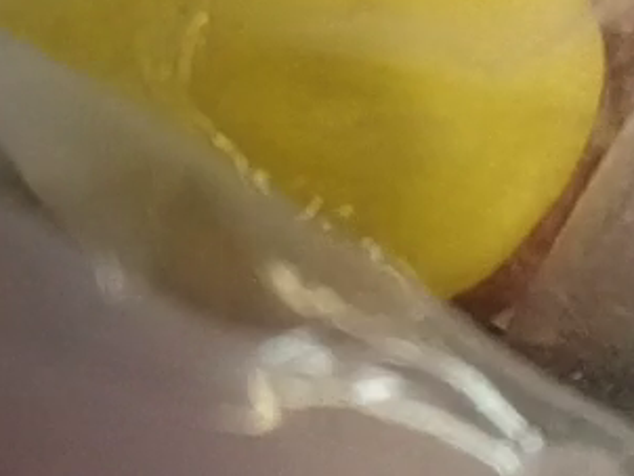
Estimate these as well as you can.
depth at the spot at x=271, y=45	8.2 centimeters
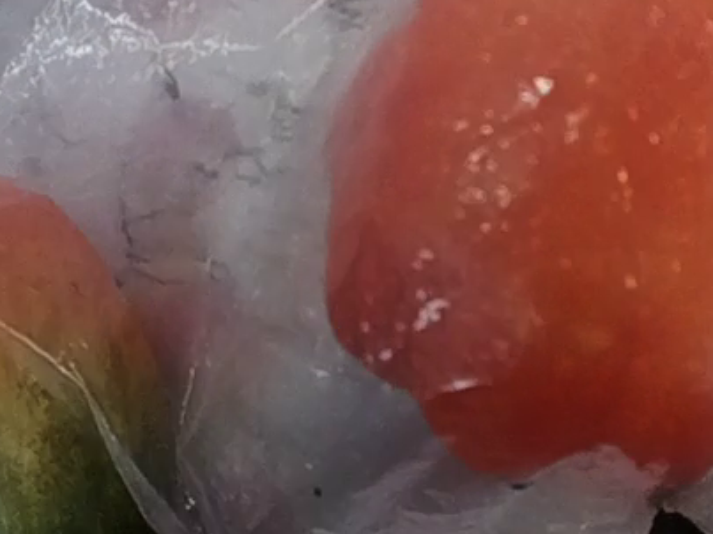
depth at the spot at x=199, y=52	13.0 centimeters
